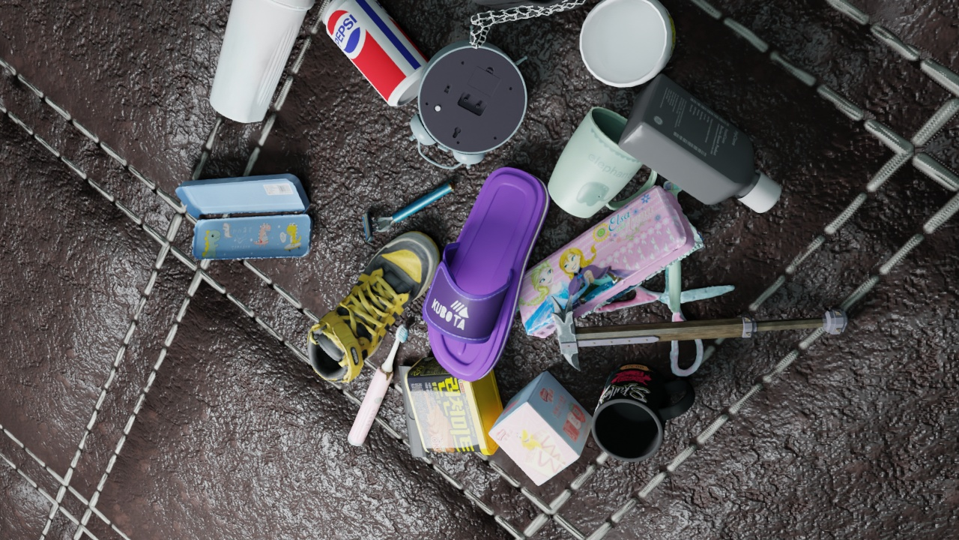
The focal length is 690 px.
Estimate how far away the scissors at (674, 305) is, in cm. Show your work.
Edges: (607, 303), (692, 374)
Physical size parallel to the image plane ≈ 13.3 cm
Size in pixels = √((692 - 607)² + (374 - 303)²) = 111 px
Distance = focal length · physical size / size in pixels = 690 · 13.3 / 111 = 82.7 cm
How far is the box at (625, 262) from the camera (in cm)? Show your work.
Edges: (520, 314), (683, 214)
Physical size parallel to the image plane ≈ 22.6 cm
Size in pixels = √((683 - 520)² + (314 - 214)²) = 191 px
Distance = focal length · physical size / size in pixels = 690 · 22.6 / 191 = 81.6 cm
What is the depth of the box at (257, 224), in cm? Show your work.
Edges: (187, 211), (309, 202)
Physical size parallel to the image plane ≈ 17.6 cm
Size in pixels = √((309 - 187)² + (211 - 202)²) = 122 px
Distance = focal length · physical size / size in pixels = 690 · 17.6 / 122 = 99.5 cm
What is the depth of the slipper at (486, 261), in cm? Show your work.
Edges: (521, 169), (451, 375)
Physical size parallel to the image plane ≈ 25.9 cm
Size in pixels = √((521 - 451)² + (375 - 169)²) = 218 px
Distance = focal length · physical size / size in pixels = 690 · 25.9 / 218 = 82.0 cm
